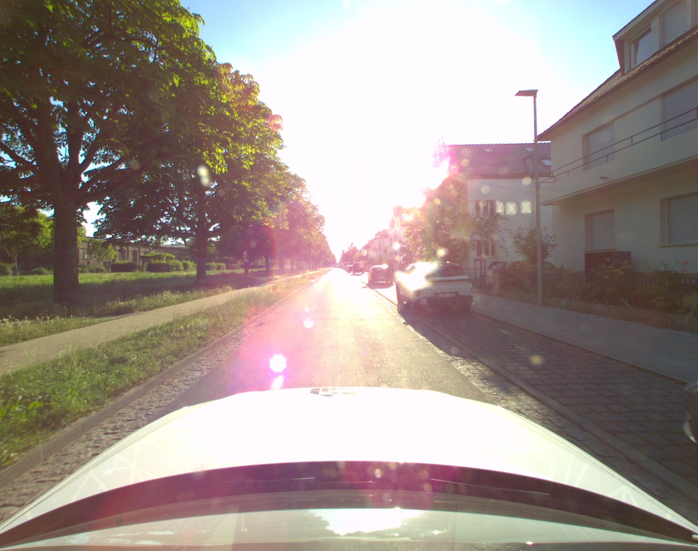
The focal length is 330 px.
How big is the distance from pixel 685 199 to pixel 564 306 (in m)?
4.30

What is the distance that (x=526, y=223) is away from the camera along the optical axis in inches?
953

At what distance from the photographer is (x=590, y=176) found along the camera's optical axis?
11.6 meters

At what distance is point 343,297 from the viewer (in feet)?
51.9

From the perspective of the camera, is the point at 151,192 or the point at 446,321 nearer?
the point at 446,321

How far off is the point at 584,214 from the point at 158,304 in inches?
648

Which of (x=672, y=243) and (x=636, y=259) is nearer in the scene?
(x=672, y=243)

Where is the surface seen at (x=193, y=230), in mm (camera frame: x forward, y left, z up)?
(19599, 9680, 2774)

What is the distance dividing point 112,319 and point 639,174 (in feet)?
50.9

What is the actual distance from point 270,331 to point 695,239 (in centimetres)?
1177

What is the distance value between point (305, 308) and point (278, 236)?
23.7 m

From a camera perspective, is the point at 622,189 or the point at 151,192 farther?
the point at 151,192

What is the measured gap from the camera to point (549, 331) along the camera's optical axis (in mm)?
7322

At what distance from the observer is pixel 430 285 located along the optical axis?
33.4 ft

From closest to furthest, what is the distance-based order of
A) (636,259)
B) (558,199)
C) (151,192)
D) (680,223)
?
(680,223)
(636,259)
(558,199)
(151,192)

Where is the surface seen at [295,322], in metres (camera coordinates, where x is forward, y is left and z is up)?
(9.38, 1.57, -1.33)

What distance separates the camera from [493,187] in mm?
24047

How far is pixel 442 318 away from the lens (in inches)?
378

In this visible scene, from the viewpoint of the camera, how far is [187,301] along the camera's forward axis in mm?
13009

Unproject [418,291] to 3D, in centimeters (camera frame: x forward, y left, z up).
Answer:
(1024, -211, -48)

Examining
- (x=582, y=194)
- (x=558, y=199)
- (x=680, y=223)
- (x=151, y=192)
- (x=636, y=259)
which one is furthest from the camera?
(x=151, y=192)

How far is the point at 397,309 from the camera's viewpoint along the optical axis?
12.1 meters

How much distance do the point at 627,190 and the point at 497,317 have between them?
268 inches
